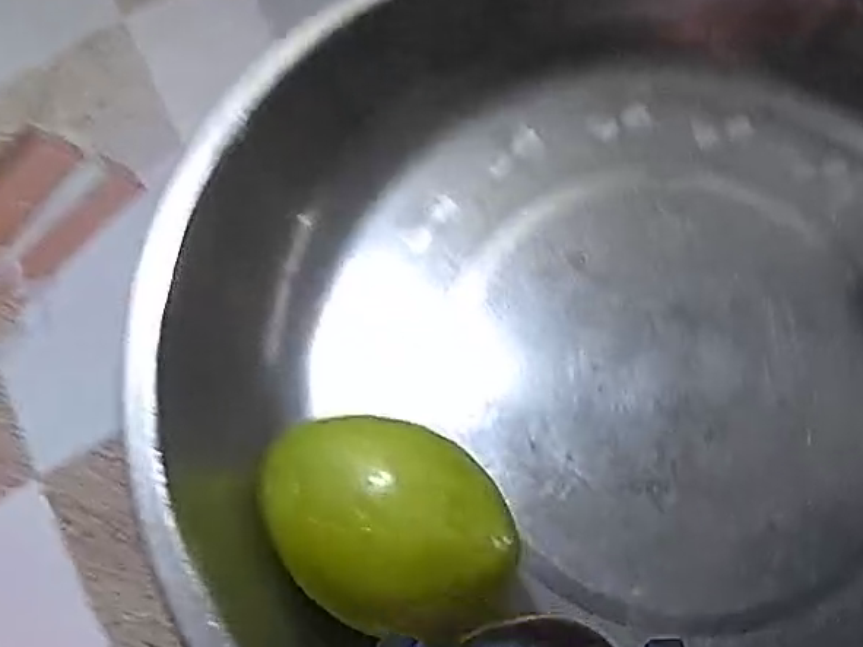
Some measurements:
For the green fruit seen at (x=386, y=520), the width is 5 cm.
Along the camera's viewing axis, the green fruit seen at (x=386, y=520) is 15 cm out.
